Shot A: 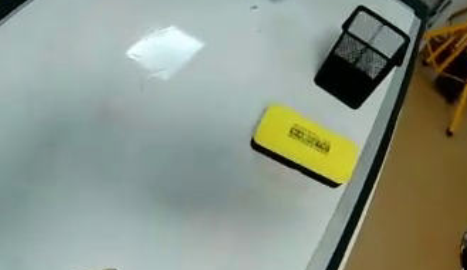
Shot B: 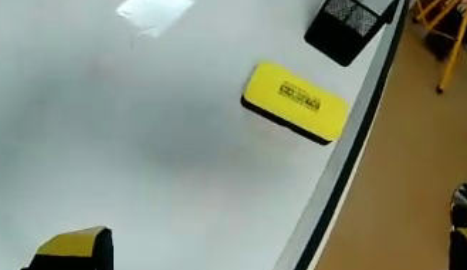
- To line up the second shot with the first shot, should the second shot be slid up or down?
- down
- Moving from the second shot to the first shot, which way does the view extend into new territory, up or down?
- up
